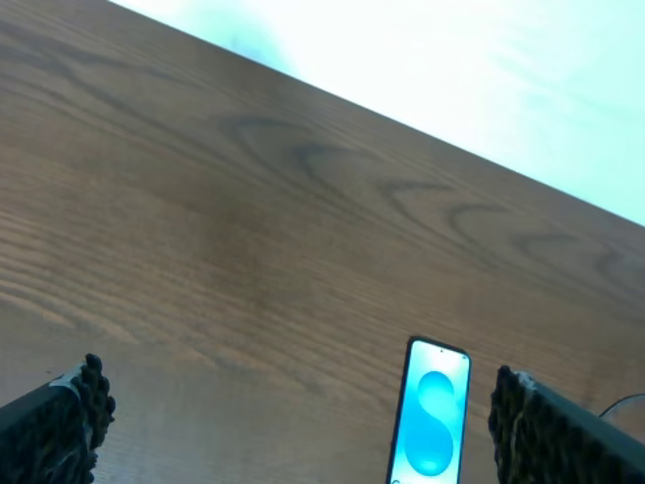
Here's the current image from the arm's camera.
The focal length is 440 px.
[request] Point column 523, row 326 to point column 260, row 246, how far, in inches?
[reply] Straight line: 13.2 in.
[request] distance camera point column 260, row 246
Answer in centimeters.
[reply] Roughly 45.8 cm from the viewpoint.
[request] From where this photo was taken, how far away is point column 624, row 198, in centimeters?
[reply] 62.4 cm.
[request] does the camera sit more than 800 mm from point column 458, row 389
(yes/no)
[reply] No.
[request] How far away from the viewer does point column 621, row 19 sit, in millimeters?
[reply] It's roughly 396 mm from the lens.
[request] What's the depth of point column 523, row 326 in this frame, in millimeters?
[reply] Estimated at 541 mm.
